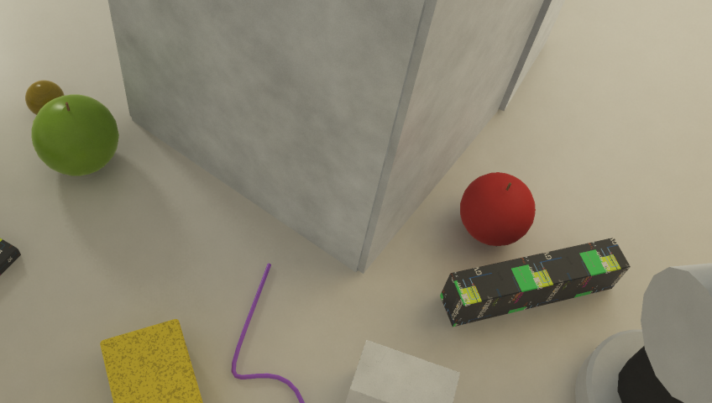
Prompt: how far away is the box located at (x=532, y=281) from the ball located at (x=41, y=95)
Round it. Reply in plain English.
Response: Around 54 centimetres.

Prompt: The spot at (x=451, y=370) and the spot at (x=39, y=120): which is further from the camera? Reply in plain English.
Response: Farther: the spot at (x=39, y=120)

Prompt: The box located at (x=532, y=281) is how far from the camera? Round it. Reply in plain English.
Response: The depth is 71 centimetres.

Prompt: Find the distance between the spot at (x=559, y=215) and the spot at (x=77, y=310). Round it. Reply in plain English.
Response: It's about 51 centimetres.

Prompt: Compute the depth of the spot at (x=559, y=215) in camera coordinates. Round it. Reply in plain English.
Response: Approximately 82 centimetres.

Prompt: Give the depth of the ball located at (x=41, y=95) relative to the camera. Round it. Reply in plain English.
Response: Somewhere near 78 centimetres.

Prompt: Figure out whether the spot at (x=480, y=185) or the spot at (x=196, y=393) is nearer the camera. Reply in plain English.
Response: Going with the spot at (x=196, y=393).

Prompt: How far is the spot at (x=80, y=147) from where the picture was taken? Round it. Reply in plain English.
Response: Somewhere near 72 centimetres.

